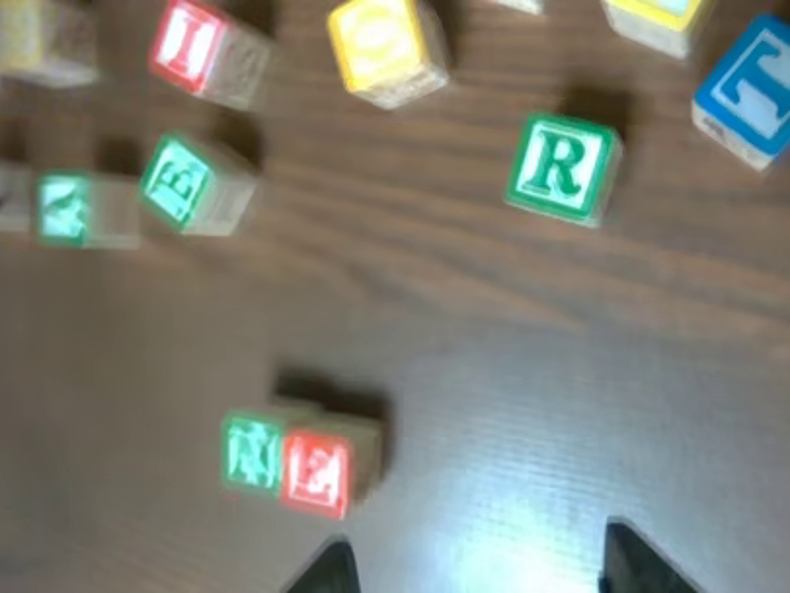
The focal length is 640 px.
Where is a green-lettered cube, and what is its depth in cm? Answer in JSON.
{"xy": [568, 157], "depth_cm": 20.3}
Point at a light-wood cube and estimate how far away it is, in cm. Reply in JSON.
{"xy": [43, 28], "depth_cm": 27.5}
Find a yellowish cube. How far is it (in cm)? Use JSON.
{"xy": [385, 32], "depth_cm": 21.9}
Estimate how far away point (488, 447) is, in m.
0.26
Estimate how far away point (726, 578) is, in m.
0.23
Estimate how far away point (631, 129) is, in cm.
22.4
